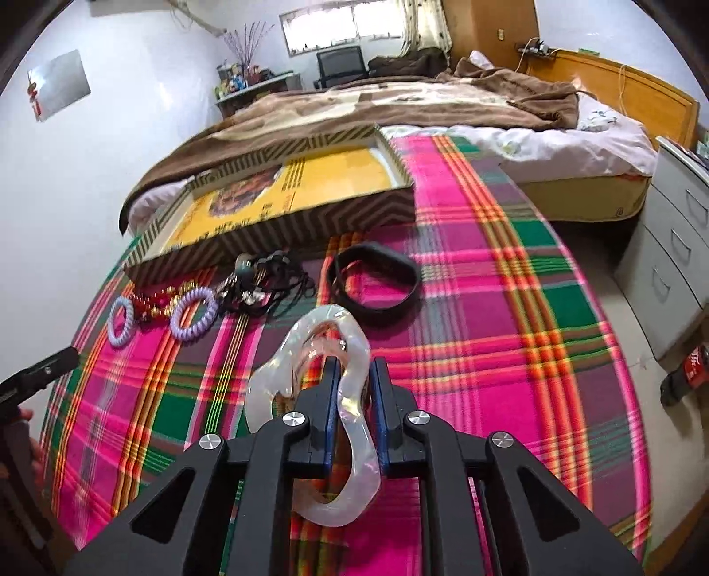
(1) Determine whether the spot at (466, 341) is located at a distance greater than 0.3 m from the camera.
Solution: No
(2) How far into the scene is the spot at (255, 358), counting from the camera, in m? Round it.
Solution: Roughly 0.17 m from the viewpoint.
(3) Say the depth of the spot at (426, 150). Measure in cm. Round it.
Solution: The depth is 33 cm.
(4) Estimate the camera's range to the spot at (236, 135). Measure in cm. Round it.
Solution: Close to 78 cm.
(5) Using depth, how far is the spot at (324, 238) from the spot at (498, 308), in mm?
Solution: ~153 mm
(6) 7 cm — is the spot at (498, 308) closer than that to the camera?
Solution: No
